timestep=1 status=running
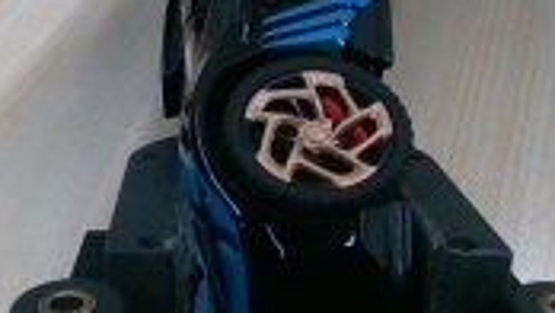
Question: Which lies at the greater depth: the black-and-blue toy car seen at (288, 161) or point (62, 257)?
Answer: point (62, 257)

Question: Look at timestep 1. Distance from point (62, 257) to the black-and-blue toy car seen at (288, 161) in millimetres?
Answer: approx. 84 mm

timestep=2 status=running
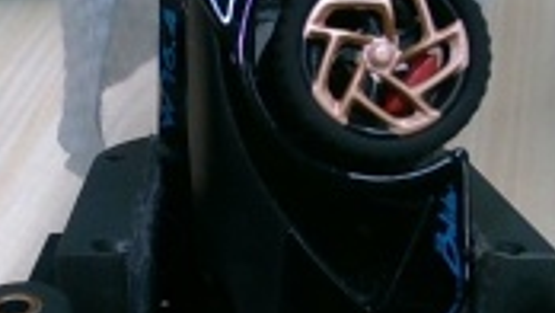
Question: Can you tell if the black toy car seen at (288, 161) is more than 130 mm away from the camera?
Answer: no

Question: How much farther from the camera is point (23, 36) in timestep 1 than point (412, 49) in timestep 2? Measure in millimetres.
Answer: 104 mm

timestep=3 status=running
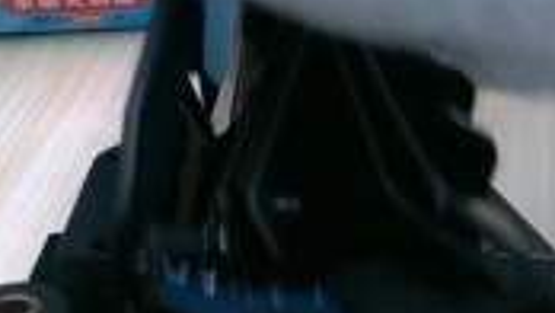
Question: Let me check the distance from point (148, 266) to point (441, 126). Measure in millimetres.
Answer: approx. 35 mm

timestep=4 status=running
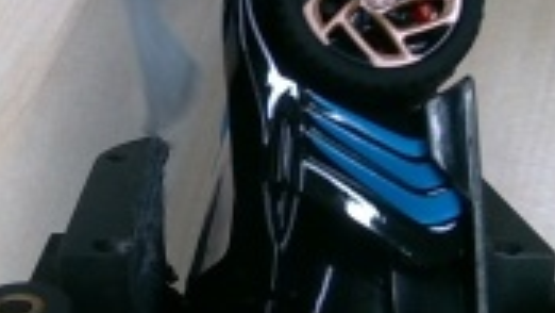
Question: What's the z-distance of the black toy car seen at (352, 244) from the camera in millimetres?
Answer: approx. 76 mm

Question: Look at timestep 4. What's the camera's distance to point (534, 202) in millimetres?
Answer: approx. 137 mm

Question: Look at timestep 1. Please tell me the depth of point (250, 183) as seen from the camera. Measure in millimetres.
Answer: approx. 72 mm

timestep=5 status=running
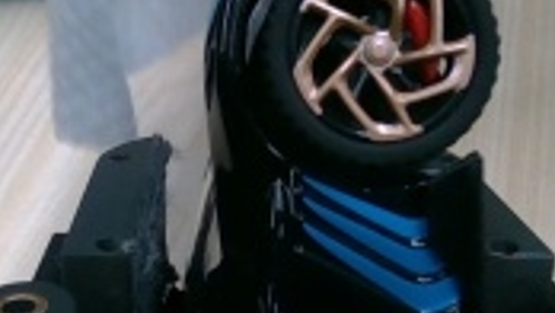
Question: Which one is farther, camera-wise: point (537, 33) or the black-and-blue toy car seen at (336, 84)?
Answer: point (537, 33)

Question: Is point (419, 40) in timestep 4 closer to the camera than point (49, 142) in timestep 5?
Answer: yes

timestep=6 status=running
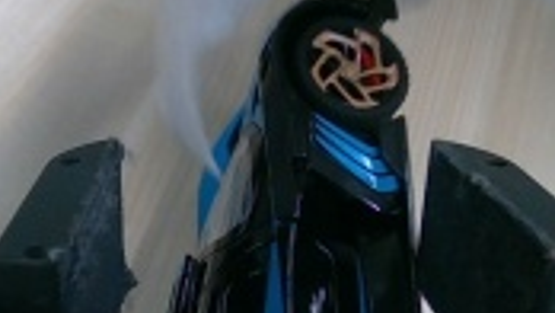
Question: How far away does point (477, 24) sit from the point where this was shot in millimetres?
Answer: approx. 232 mm

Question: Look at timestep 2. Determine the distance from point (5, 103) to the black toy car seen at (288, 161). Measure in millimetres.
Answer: approx. 197 mm

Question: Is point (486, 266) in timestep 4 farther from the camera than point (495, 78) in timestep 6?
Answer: no

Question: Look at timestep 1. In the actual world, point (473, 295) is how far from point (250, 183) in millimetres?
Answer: approx. 26 mm

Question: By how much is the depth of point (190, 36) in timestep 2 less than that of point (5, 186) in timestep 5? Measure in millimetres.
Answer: 143 mm

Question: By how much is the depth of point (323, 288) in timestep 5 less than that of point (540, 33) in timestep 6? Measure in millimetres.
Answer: 160 mm

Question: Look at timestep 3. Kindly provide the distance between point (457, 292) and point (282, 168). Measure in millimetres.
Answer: approx. 22 mm

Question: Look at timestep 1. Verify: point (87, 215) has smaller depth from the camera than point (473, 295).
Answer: no

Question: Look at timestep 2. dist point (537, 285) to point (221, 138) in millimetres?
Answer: approx. 37 mm

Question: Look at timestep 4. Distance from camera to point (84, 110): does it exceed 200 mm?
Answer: no

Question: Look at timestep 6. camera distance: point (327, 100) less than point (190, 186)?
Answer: yes

